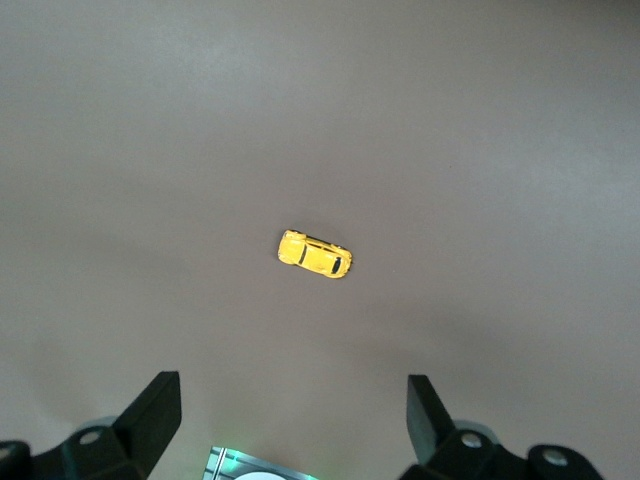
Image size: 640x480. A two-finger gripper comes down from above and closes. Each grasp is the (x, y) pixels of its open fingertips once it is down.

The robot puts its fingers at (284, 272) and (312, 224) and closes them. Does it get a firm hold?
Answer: Yes

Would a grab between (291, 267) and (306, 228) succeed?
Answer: Yes

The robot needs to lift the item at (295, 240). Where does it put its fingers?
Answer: [[308, 272], [322, 233]]

